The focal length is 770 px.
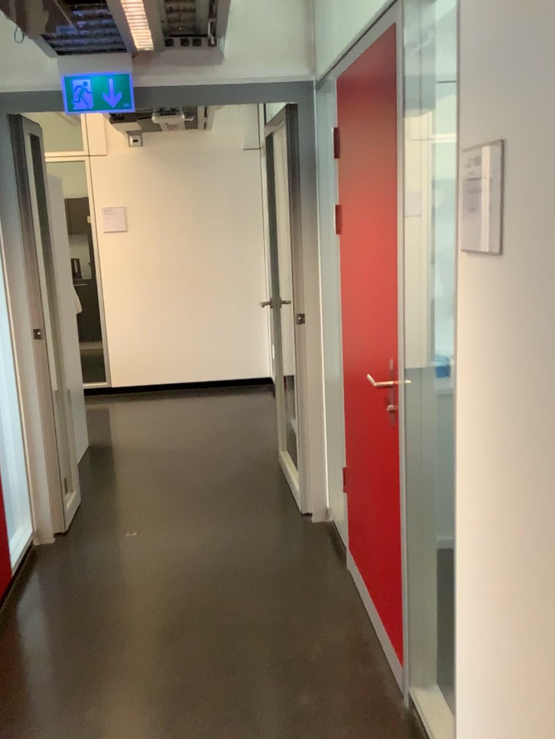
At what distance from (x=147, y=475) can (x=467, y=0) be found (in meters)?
3.84

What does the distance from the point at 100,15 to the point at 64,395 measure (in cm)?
215

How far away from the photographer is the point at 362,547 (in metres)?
3.01

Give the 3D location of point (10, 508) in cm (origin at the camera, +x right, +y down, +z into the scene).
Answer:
(-120, 62, 343)

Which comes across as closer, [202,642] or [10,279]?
[202,642]

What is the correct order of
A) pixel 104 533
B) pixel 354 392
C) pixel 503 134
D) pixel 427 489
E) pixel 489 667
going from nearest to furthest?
1. pixel 503 134
2. pixel 489 667
3. pixel 427 489
4. pixel 354 392
5. pixel 104 533

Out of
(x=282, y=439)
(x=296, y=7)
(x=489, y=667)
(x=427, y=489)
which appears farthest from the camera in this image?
(x=282, y=439)

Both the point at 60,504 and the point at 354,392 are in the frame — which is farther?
the point at 60,504

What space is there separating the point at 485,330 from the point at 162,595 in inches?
86.7

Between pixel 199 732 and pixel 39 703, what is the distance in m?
0.58

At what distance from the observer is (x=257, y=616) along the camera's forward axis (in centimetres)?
309

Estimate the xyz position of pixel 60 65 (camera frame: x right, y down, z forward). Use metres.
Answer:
(-0.98, -1.38, 3.45)

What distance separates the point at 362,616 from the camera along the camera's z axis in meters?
3.04

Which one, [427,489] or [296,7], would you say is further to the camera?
[296,7]

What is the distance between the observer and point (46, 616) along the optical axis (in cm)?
315

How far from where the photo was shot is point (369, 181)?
2.46 m

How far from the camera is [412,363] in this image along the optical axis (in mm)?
2318

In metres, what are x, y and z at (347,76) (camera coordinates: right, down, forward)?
(0.22, -0.92, 2.41)

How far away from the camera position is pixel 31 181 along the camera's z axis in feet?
12.8

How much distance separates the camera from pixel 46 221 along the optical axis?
409cm

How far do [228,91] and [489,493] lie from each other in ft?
8.29

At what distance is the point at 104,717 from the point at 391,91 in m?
2.17

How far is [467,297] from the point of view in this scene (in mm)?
1647
